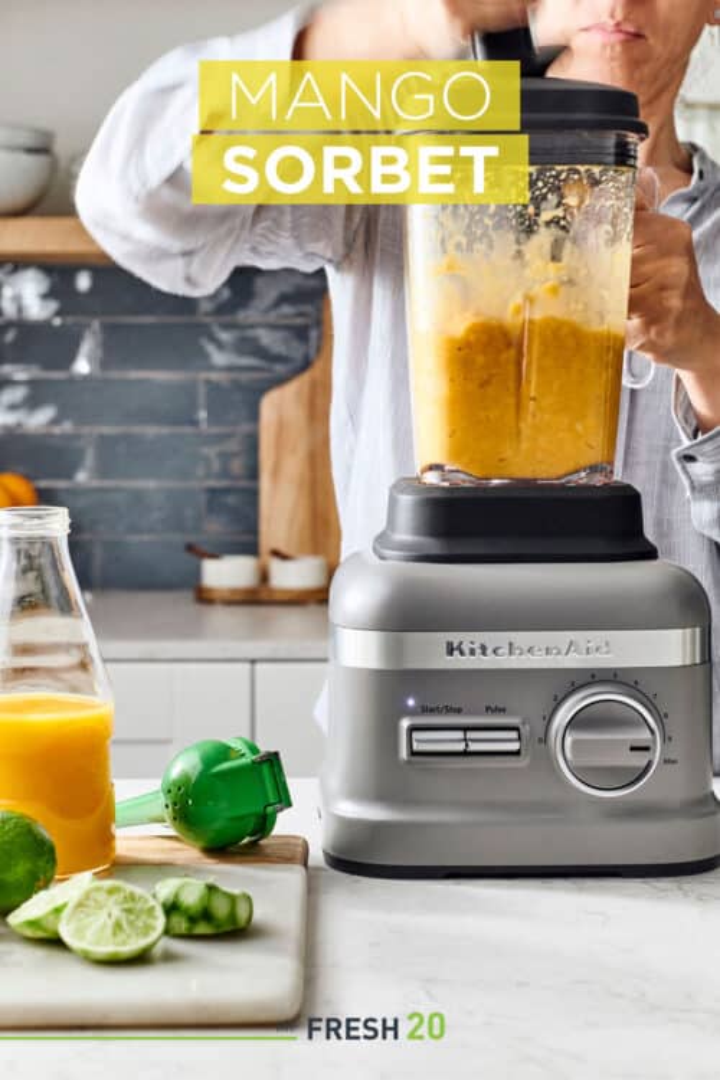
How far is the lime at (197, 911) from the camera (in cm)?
103.5
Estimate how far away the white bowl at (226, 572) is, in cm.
308.6
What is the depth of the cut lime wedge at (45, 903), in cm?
102.7
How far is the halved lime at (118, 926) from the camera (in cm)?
101.3
